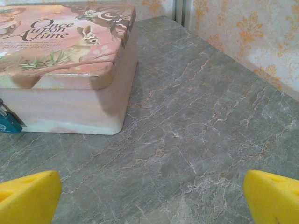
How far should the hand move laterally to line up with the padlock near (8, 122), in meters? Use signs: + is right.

-0.146

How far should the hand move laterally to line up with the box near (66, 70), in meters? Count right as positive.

-0.071

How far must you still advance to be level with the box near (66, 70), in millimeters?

82

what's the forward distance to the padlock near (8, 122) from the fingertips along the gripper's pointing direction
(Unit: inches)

3.6

